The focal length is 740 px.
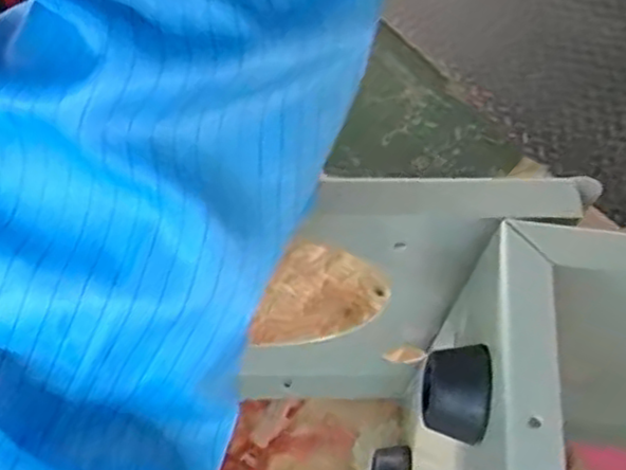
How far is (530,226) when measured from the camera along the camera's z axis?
0.240 meters

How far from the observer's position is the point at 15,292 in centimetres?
15.4

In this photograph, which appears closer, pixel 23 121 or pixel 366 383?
pixel 23 121

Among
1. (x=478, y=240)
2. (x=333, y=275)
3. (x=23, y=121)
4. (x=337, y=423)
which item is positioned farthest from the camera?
(x=333, y=275)

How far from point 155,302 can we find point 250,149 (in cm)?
4.0

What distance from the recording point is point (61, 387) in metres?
0.166

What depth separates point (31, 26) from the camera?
0.159 metres

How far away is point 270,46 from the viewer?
158 mm

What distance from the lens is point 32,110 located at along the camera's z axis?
0.147 metres

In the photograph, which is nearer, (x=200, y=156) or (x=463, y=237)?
(x=200, y=156)

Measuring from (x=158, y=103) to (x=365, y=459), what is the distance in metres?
0.296

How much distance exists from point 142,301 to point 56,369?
0.026 meters

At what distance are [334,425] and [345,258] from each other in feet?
0.332

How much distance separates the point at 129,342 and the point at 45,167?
1.68 inches

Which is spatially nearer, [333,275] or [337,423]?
[337,423]

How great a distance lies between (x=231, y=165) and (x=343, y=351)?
267mm

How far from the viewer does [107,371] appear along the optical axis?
0.167m

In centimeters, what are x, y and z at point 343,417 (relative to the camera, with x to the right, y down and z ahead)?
(1.6, 10.0, 41.0)

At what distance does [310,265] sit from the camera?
0.452 metres

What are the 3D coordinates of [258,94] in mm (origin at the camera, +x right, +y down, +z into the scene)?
(-12, -31, 162)

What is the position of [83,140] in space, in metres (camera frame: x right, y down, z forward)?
(-0.046, -0.019, 0.146)

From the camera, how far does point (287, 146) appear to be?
0.556ft

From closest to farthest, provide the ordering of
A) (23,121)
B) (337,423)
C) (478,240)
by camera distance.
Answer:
(23,121), (478,240), (337,423)
